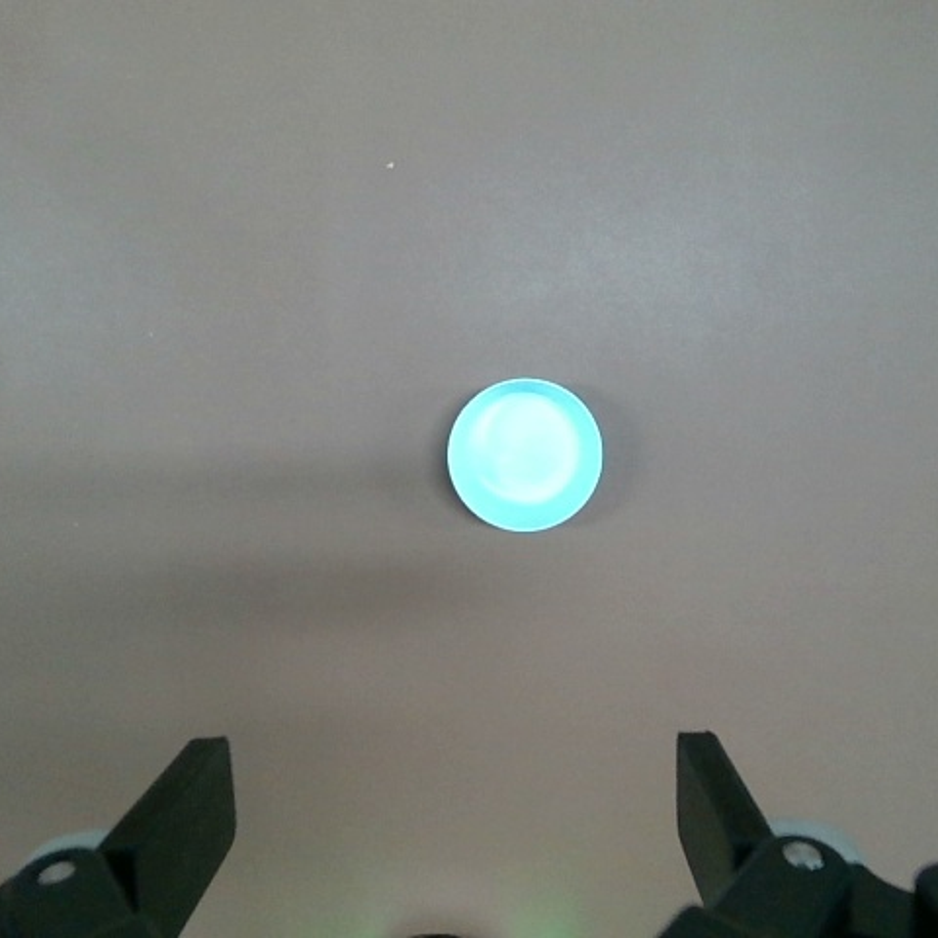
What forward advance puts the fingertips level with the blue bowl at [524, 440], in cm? about 45 centimetres
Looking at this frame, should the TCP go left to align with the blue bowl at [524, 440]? no
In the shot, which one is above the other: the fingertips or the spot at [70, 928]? the fingertips
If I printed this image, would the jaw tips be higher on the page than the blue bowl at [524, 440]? no
